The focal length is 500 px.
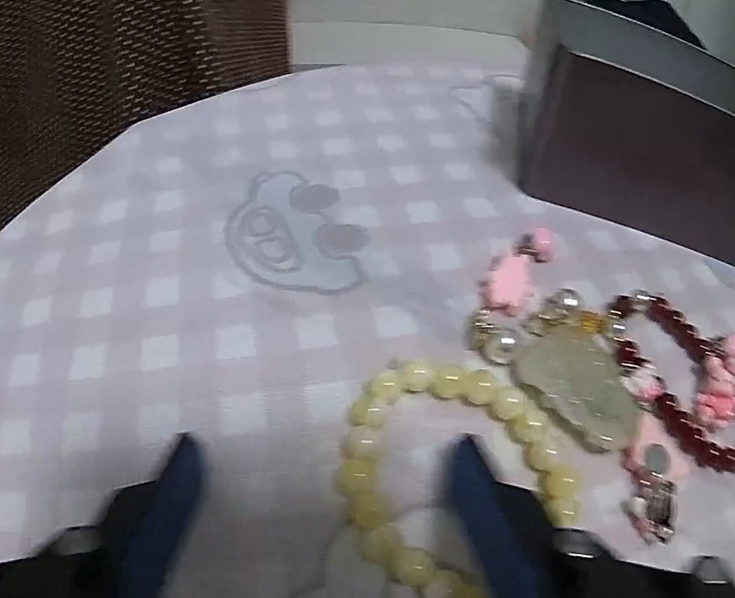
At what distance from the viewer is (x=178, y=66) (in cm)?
47.5

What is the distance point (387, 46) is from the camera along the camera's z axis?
1046mm

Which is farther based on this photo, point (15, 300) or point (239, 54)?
point (239, 54)

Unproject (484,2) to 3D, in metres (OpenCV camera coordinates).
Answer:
(0.325, -0.791, 1.125)

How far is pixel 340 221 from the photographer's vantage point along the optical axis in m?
0.181

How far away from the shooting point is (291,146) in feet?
0.692

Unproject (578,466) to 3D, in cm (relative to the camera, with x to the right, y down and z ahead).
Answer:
(6.1, 4.7, 12.6)

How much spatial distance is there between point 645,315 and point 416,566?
12.4 centimetres

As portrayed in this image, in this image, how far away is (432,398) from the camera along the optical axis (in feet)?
0.452

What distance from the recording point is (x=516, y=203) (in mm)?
197

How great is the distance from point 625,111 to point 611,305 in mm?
73

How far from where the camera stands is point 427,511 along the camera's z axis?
116 millimetres

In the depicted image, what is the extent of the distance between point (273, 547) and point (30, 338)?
10.8 cm

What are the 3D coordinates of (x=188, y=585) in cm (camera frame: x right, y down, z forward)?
(-4.2, 6.9, 9.9)

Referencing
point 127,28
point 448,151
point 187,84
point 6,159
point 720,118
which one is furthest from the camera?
point 6,159

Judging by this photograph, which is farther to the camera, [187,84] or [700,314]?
[187,84]

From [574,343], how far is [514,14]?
1.318m

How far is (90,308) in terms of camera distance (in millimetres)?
148

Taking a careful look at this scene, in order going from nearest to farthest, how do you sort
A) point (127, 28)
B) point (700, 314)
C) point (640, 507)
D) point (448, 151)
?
point (640, 507), point (700, 314), point (448, 151), point (127, 28)

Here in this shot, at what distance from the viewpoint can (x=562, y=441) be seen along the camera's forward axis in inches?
5.17

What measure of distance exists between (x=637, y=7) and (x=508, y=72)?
3.585 ft

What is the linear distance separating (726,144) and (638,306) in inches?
3.05

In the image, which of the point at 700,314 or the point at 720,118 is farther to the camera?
the point at 700,314
